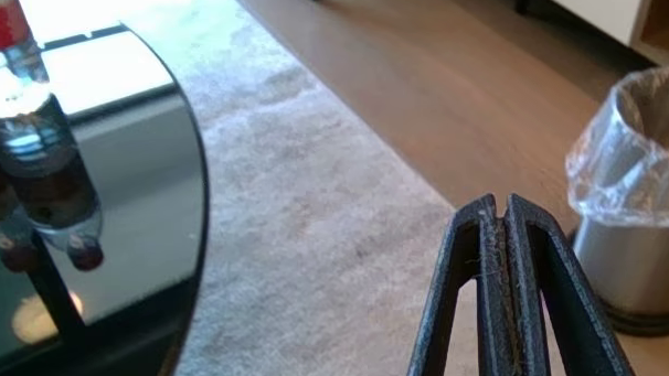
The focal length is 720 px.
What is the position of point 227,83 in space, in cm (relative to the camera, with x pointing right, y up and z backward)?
(-19.6, 19.4, -144.3)

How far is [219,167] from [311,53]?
37.8cm

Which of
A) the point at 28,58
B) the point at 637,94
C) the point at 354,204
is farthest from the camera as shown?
the point at 354,204

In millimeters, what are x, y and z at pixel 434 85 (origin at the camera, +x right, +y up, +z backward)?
(195, 195, -1413)

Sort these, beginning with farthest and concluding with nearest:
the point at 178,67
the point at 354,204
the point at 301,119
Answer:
the point at 178,67, the point at 301,119, the point at 354,204

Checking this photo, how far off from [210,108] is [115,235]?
87.3cm

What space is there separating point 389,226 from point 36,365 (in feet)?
2.417

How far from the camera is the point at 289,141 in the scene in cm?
130.3

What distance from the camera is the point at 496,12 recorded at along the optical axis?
1.612m

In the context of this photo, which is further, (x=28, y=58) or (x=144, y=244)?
(x=28, y=58)

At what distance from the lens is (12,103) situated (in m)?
0.628

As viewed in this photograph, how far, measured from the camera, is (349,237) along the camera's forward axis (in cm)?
112.4

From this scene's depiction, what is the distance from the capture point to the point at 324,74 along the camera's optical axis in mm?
1459

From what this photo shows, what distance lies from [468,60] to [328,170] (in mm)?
430

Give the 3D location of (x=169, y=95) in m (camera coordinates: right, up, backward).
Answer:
(-0.139, 0.077, -0.662)

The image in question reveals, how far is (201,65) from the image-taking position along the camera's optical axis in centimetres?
149.1

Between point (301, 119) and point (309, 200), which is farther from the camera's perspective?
point (301, 119)

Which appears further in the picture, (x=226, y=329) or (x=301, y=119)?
(x=301, y=119)

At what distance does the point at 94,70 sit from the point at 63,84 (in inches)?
1.21

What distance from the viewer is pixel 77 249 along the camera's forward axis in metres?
0.522

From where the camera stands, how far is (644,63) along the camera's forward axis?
57.13 inches

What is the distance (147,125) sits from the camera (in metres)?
0.628

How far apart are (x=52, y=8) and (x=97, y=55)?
42.62 inches
